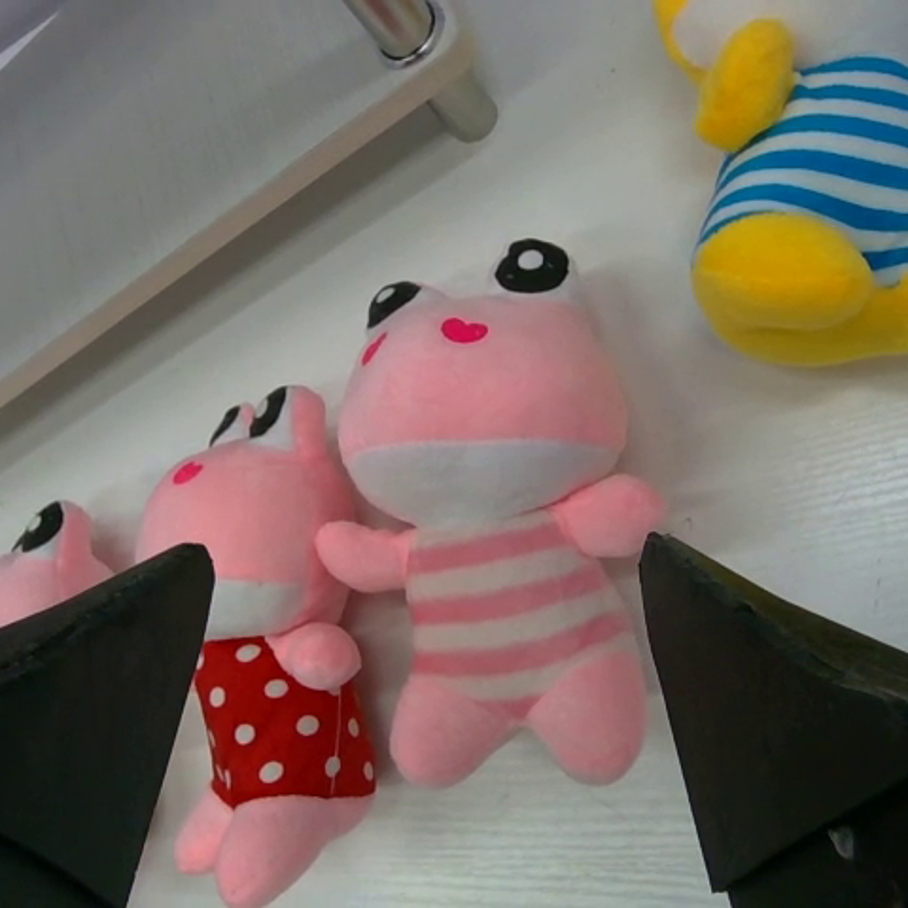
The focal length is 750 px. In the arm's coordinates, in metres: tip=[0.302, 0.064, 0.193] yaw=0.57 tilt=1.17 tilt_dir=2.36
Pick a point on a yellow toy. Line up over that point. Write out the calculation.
Yellow toy: at (838, 254)
Spot straight below the gripper: (599, 589)
Offset right in the image ≈ 0.084 m
Offset up in the image ≈ 0.088 m
Image right, in the arm's axes = (cos(yaw), sin(yaw)) = (cos(0.57), sin(0.57)) = (0.842, 0.540)
Image up, in the arm's axes = (-sin(yaw), cos(yaw)) = (-0.540, 0.842)
Move = offset right × image right + offset up × image up = 0.084 × (0.842, 0.540) + 0.088 × (-0.540, 0.842) = (0.023, 0.119) m
Goal = tip + move = (0.302, 0.064) + (0.023, 0.119) = (0.325, 0.183) m
Length of the move = √(0.023² + 0.119²) = 0.121 m
Lined up before moving (within 0.02 m)? 0.121 ≥ 0.02, so no
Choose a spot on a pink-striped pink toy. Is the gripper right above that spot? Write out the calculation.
Pink-striped pink toy: at (487, 411)
Spot straight below the gripper: (599, 589)
Offset right in the image ≈ -0.022 m
Offset up in the image ≈ 0.056 m
Image right, in the arm's axes = (cos(yaw), sin(yaw)) = (cos(0.57), sin(0.57)) = (0.842, 0.540)
Image up, in the arm's axes = (-sin(yaw), cos(yaw)) = (-0.540, 0.842)
Move = offset right × image right + offset up × image up = -0.022 × (0.842, 0.540) + 0.056 × (-0.540, 0.842) = (-0.049, 0.035) m
Goal = tip + move = (0.302, 0.064) + (-0.049, 0.035) = (0.253, 0.099) m
Length of the move = √((-0.049)² + 0.035²) = 0.060 m
Lined up (within 0.02 m)? 0.060 ≥ 0.02, so no
